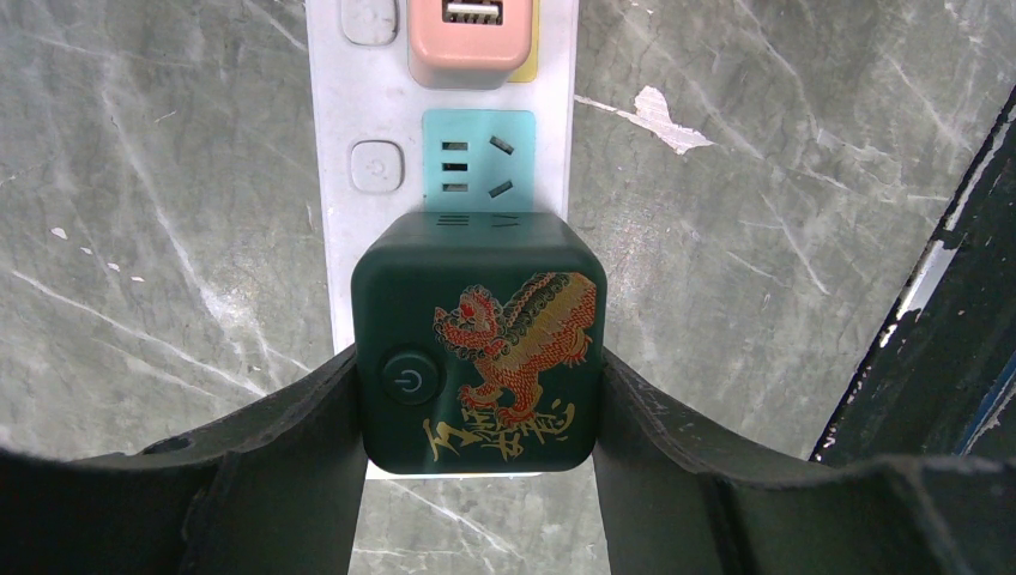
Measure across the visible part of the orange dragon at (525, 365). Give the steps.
Actual size ~ 2.8 cm
Opposite edges: (512, 295), (535, 413)
Size in pixels = sqrt((535 - 512)**2 + (413 - 295)**2) = 120 px
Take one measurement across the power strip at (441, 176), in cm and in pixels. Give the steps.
Actual size ~ 7.6 cm
Opposite edges: (320, 176), (568, 176)
Size in pixels = 568 - 320 = 248 px
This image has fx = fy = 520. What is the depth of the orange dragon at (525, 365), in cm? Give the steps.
Depth = focal length * actual size / size in pixels = 520 * 2.8 / 120 = 12.1 cm
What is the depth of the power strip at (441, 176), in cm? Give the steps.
Depth = focal length * actual size / size in pixels = 520 * 7.6 / 248 = 15.9 cm
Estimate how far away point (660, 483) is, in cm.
8.0
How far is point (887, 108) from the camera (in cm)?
19.1
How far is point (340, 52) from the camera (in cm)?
14.7
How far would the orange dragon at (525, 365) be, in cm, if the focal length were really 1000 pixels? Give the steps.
Depth = focal length * actual size / size in pixels = 1000 * 2.8 / 120 = 23.3 cm
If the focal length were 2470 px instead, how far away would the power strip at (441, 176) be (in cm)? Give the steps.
Depth = focal length * actual size / size in pixels = 2470 * 7.6 / 248 = 75.7 cm
